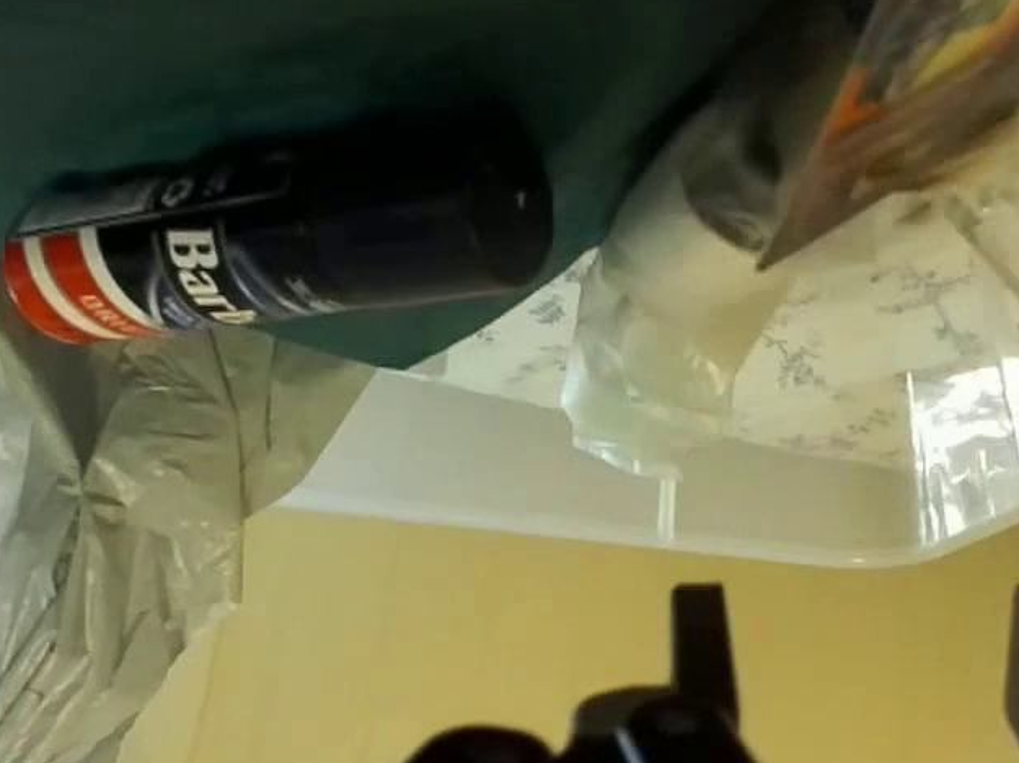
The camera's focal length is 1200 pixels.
> Can I get the width of the dark can in millimeters?
Approximately 37 mm.
